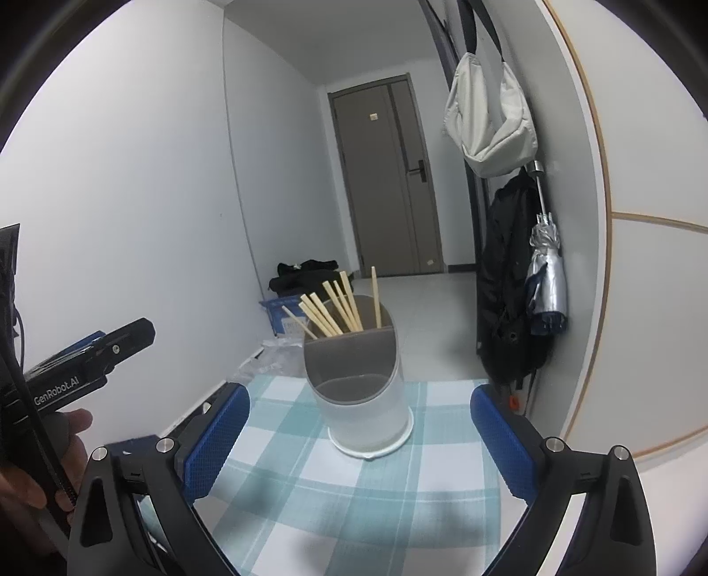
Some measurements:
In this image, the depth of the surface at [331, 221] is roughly 95.1 inches.
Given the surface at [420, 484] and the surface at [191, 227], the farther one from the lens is the surface at [191, 227].
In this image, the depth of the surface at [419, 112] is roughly 79.3 inches.
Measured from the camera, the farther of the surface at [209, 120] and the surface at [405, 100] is the surface at [405, 100].
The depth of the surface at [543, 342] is 19.0 inches.
